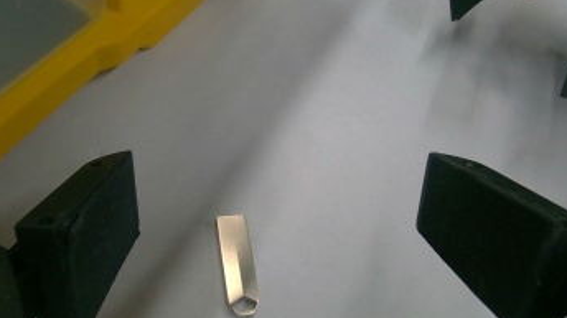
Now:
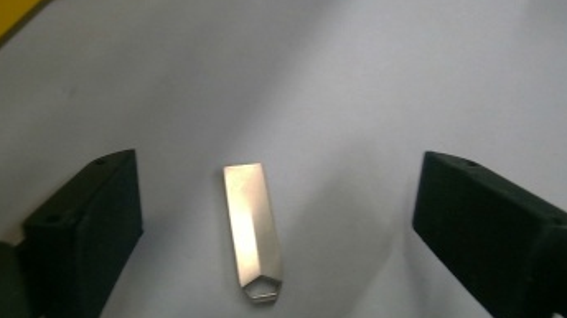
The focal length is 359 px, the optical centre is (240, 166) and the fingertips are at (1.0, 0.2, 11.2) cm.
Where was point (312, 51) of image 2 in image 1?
[281, 132]
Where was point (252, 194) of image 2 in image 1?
[237, 237]
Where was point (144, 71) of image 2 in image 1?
[156, 141]
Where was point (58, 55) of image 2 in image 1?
[91, 125]
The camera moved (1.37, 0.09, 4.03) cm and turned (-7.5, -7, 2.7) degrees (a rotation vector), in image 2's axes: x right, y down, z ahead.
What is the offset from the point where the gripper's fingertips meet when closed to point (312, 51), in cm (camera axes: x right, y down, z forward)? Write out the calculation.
Same point in image 1: (281, 132)
Lens distortion: small
Without the rotation = (281, 132) rotated by (7.5, 7, -2.7) degrees = (325, 79)
Shift in y = 79 − 51 = 28 px
Pixels from centre = 79 − 166 = -87 px
Depth = (focal length × move down − pixels from centre × move ahead) ÷ shift = (359 × 0.09 − (-87) × 4.03) ÷ 28 = (32.31 − (-350.61)) ÷ 28 = 382.92 ÷ 28 = 13.7 cm
Right of the camera = (x − centre x) × depth ÷ focal length = (312 − 240) × 13.7 ÷ 359 = 2.7 cm
Down from the camera = (y − centre y) × depth ÷ focal length = (51 − 166) × 13.7 ÷ 359 = -4.4 cm
Offset = (right, down, depth) − fingertips = (2.7, -4.4, 13.7) − (1.0, 0.2, 11.2) = (1.7, -4.6, 2.5) cm
If I closed now, would that point be between the fingertips? no
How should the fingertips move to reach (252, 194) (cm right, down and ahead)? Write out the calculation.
Same point in image 1: (237, 237)
Lens distortion: small
Without the rotation = (237, 237) rotated by (7.5, 7, -2.7) degrees = (283, 188)
Shift in x = 283 − 252 = 31 px
Pixels from centre = 283 − 240 = 43 px
Depth = (focal length × move right − pixels from centre × move ahead) ÷ shift = (359 × 1.37 − 43 × 4.03) ÷ 31 = (491.83 − 173.29) ÷ 31 = 318.54 ÷ 31 = 10.3 cm
Right of the camera = (x − centre x) × depth ÷ focal length = (252 − 240) × 10.3 ÷ 359 = 0.3 cm
Down from the camera = (y − centre y) × depth ÷ focal length = (194 − 166) × 10.3 ÷ 359 = 0.8 cm
Offset = (right, down, depth) − fingertips = (0.3, 0.8, 10.3) − (1.0, 0.2, 11.2) = (-0.7, 0.6, -0.9) cm
If I closed now, would that point be between the fingertips? yes
